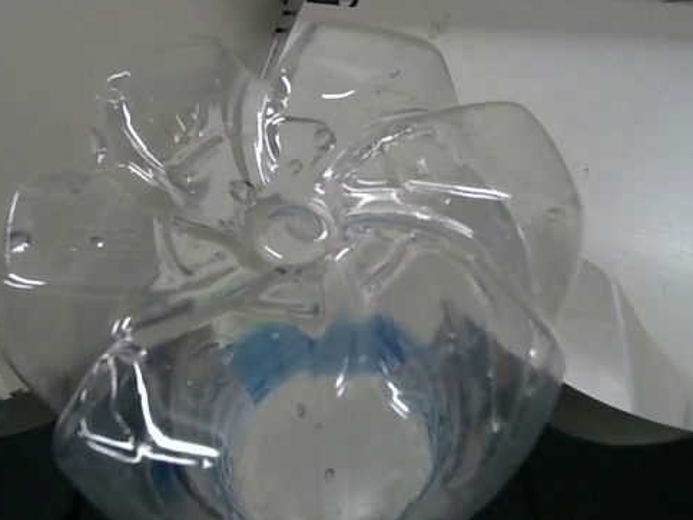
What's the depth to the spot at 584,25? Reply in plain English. 54.7 centimetres or so.
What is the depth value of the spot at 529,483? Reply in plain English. I'd say 7.3 centimetres.
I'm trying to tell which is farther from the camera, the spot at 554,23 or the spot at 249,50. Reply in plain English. The more distant is the spot at 249,50.
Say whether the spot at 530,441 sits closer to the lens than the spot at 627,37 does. yep
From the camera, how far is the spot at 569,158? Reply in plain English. It's roughly 53.0 centimetres from the lens.
